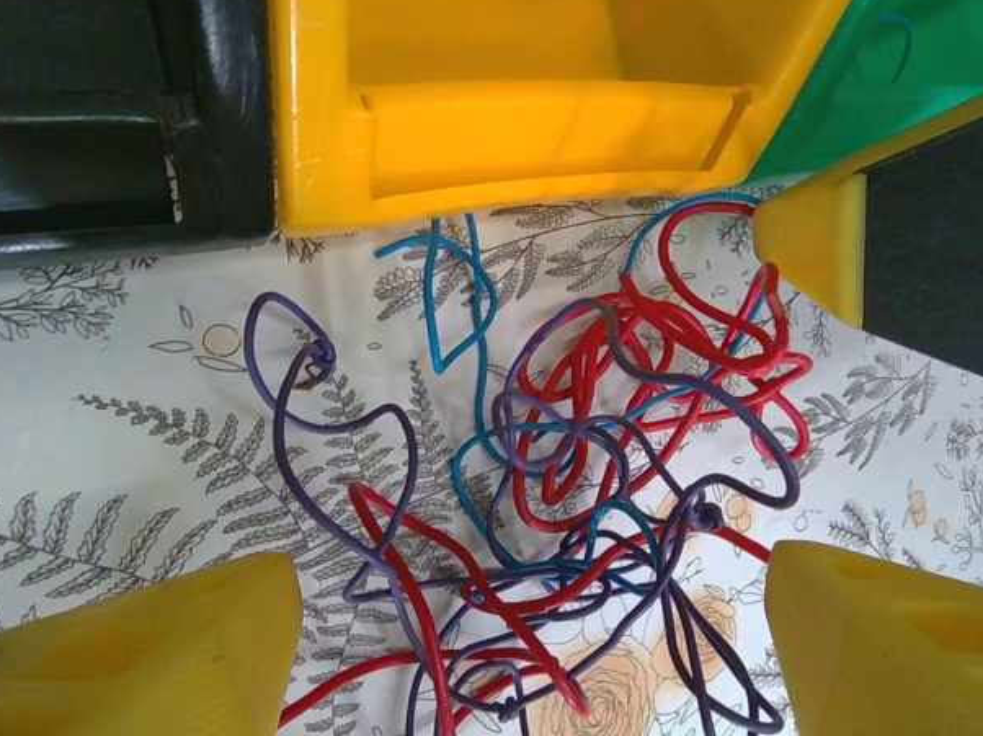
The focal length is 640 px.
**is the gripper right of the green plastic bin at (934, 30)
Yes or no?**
no

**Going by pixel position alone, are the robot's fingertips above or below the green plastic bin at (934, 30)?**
below

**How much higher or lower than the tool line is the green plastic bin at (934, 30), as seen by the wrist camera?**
7.5 cm up

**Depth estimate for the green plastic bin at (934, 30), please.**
~22.3 cm

